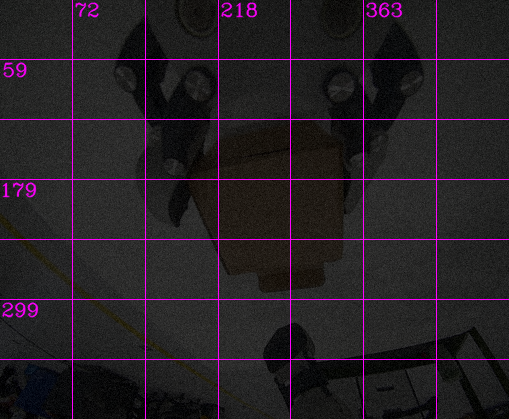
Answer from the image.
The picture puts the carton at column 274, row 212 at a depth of 10.6 centimeters.
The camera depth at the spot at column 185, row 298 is 29.0 centimeters.
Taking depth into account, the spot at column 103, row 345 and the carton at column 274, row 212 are 347.7 centimeters apart.
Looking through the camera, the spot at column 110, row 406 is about 266.6 centimeters away.
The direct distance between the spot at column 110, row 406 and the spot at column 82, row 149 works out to 461.3 centimeters.
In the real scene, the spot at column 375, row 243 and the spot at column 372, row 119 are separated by 19.6 centimeters, point to point.
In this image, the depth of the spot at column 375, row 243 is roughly 22.9 centimeters.
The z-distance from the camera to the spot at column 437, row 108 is 14.9 centimeters.
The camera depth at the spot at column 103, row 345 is 229.4 centimeters.
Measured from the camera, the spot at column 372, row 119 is 7.1 centimeters away.
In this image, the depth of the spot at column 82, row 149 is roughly 16.6 centimeters.
